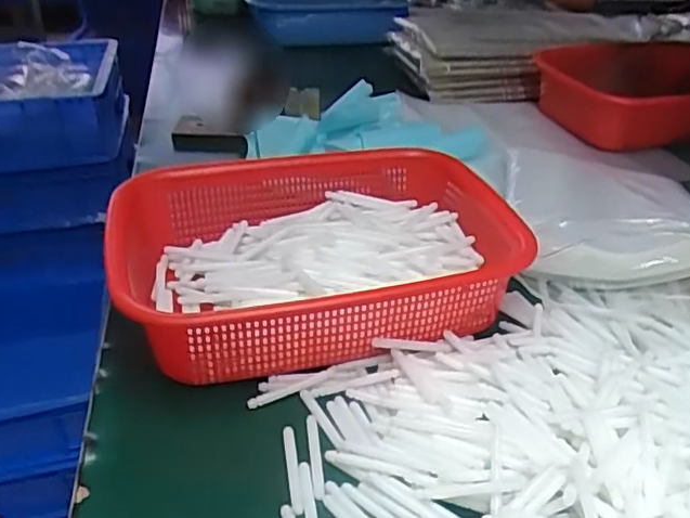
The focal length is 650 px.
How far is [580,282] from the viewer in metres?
0.510

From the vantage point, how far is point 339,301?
1.290 ft

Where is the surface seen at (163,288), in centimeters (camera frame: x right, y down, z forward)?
(-13.9, 2.3, 50.6)

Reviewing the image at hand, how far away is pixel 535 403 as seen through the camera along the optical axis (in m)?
0.395

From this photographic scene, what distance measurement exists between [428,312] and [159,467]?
0.191 metres

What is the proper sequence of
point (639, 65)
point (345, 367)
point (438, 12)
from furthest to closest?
point (438, 12) → point (639, 65) → point (345, 367)

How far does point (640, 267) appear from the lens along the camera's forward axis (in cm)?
49.2

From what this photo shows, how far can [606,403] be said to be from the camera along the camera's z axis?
38.0 centimetres

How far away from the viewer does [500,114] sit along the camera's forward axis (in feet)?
2.725

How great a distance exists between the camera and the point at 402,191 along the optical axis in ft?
1.907

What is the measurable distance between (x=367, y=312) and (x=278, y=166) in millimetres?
193

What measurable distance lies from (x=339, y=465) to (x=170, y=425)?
110 millimetres

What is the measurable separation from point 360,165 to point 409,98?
327 mm

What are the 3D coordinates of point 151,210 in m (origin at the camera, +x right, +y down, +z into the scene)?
(-0.152, -0.038, 0.521)

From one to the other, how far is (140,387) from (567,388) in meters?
0.275

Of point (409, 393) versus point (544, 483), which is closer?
point (544, 483)

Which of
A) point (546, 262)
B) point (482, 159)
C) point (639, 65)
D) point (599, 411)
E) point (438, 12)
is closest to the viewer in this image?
point (599, 411)

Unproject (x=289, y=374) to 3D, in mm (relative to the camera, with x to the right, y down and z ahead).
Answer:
(-36, 77, 433)

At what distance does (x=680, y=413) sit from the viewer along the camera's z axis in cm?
36.4

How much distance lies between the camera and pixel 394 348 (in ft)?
1.436

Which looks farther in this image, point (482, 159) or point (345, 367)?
point (482, 159)

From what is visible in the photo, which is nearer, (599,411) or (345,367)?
(599,411)

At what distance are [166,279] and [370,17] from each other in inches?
28.24
